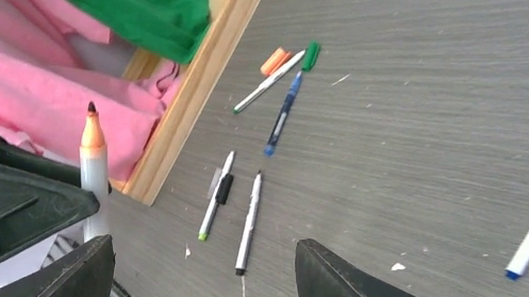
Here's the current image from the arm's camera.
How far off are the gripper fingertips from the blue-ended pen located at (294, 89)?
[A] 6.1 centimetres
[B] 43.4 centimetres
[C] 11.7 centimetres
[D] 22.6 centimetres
B
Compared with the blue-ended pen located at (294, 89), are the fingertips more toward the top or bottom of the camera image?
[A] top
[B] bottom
B
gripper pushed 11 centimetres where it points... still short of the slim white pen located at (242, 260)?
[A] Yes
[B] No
A
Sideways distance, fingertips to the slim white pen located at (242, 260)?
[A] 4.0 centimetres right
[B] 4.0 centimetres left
A
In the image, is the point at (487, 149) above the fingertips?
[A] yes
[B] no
A
